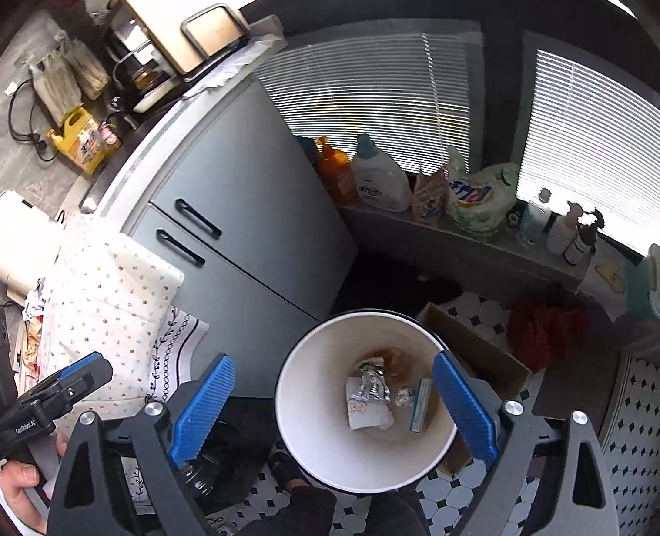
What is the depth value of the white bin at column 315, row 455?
The white bin at column 315, row 455 appears at a camera distance of 30.7 centimetres.

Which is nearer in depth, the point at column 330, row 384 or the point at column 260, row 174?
Comparing the point at column 330, row 384 and the point at column 260, row 174, the smaller distance from the camera belongs to the point at column 330, row 384.

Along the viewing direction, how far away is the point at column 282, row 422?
From the viewpoint of this photo, the point at column 282, row 422 is 30.9 centimetres away.

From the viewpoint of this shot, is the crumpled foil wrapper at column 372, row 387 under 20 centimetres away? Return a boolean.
false

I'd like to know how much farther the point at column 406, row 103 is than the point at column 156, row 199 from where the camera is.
Compared with the point at column 156, row 199, the point at column 406, row 103 is farther from the lens by 15.1 centimetres.

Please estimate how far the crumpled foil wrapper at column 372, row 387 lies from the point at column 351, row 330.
distance from the crumpled foil wrapper at column 372, row 387 to the point at column 351, row 330 is roughly 17.9 centimetres

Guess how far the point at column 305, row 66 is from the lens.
The z-distance from the camera to the point at column 305, row 66 is 52.2 centimetres.

